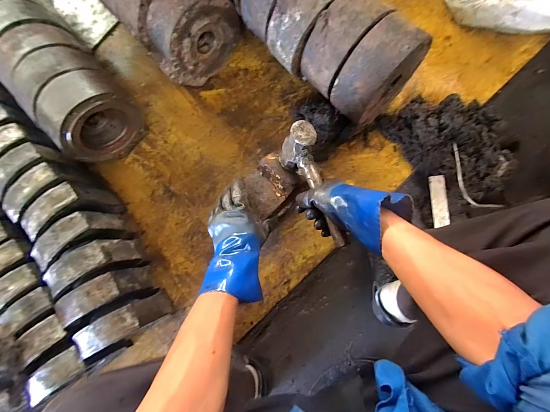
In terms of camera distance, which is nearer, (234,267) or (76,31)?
(234,267)

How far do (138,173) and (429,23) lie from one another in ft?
3.033

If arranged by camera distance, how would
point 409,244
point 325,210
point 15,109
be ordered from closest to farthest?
point 409,244
point 325,210
point 15,109

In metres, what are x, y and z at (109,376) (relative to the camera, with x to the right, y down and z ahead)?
(-0.222, 0.229, 0.369)

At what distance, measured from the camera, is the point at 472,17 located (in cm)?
68.8

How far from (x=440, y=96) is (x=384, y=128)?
16.1cm

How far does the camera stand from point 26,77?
0.644 metres

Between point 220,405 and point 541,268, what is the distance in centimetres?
38.0

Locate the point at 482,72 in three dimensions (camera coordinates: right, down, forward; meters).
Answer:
(0.538, -0.346, 0.704)

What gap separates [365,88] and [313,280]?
474mm

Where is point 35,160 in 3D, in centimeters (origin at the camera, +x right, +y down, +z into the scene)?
(-59.7, -11.2, 70.2)

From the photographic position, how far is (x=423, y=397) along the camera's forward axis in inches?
13.13

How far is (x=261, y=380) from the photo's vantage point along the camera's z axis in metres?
0.647

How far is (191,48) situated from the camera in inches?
27.57

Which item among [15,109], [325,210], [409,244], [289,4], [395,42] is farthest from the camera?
[15,109]

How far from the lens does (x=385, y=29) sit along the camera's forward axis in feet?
1.715

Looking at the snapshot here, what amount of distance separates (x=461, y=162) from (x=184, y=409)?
734 millimetres

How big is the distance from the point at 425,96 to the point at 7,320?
1146 mm

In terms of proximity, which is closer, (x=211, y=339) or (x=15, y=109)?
(x=211, y=339)

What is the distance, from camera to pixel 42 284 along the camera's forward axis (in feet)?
2.192

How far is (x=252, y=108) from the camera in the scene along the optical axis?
0.805 meters

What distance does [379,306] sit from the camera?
0.635 m

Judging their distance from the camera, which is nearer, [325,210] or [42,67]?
[325,210]
